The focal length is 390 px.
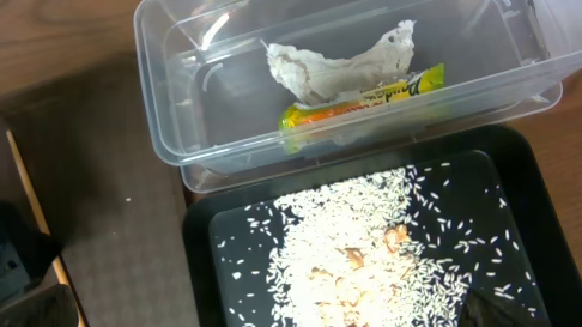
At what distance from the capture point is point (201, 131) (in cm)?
35.6

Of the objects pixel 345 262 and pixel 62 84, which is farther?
pixel 62 84

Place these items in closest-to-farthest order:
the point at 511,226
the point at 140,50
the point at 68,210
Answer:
the point at 140,50
the point at 511,226
the point at 68,210

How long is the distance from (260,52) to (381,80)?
0.385 feet

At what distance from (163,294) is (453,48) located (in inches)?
13.31

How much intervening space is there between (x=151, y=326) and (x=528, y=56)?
0.401m

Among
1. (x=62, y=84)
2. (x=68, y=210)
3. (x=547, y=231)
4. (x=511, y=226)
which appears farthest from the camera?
(x=62, y=84)

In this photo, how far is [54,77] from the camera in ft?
1.279

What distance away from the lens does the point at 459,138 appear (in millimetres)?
322

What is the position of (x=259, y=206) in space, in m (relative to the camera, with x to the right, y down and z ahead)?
(-0.029, 0.039, 0.344)

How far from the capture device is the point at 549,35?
33.0 cm

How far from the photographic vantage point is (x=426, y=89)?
1.075ft

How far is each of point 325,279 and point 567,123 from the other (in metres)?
0.240

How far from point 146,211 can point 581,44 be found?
0.370 meters

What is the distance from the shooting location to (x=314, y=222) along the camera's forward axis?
336mm

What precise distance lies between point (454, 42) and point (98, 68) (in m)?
0.343

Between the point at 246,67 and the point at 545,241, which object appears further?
the point at 246,67

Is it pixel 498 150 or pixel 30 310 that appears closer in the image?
pixel 30 310

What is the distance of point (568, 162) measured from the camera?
334mm

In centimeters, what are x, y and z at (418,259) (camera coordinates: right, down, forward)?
(10.4, 7.9, 32.3)

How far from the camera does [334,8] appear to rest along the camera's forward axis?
1.225ft

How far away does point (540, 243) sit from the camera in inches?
11.99

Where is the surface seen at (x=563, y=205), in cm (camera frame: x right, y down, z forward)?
(21.9, 3.4, 32.7)
